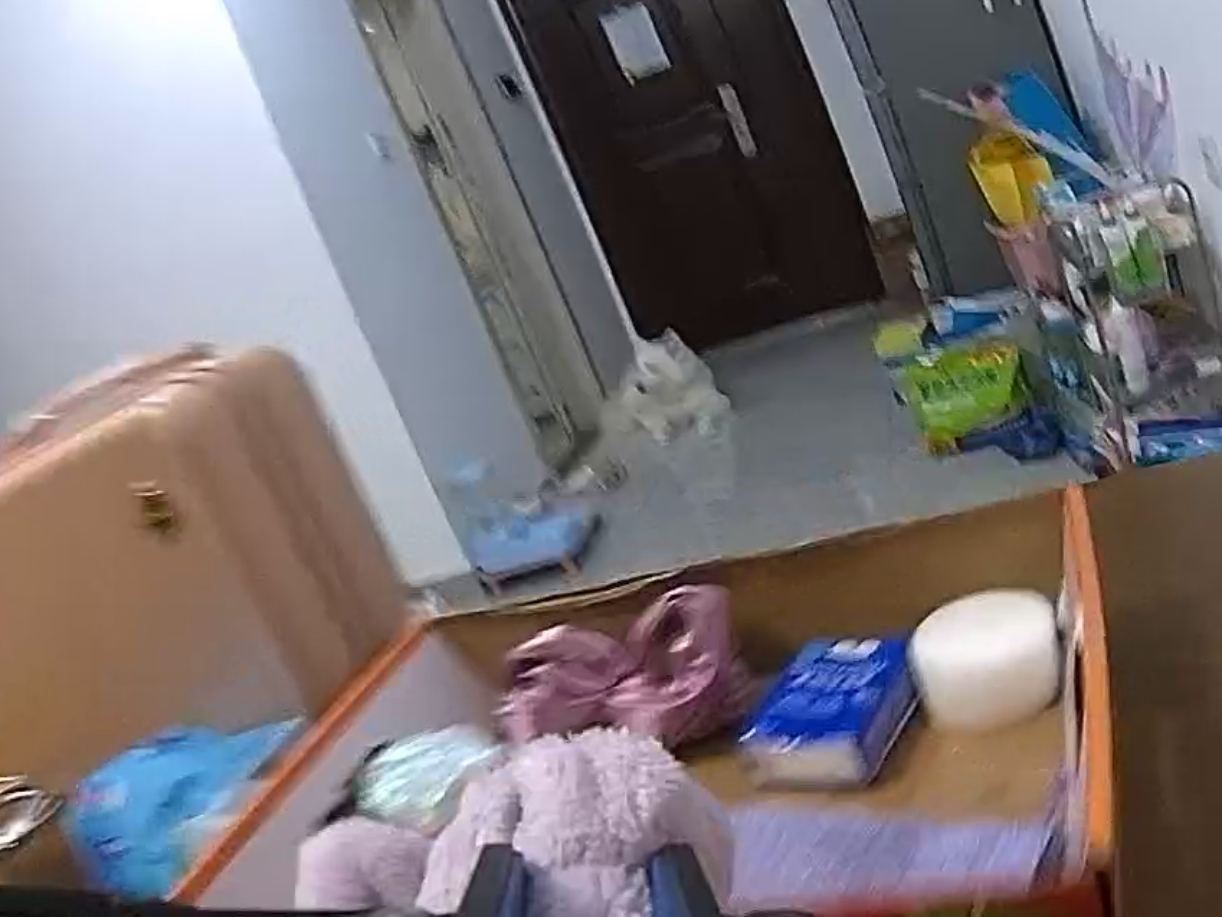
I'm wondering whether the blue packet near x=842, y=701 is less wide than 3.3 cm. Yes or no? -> no
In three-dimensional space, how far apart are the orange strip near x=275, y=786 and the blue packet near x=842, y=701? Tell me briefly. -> Close to 23.7 cm.
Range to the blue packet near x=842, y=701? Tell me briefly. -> Depth: 41.0 cm.
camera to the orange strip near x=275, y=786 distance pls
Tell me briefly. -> Roughly 43.9 cm from the viewpoint.
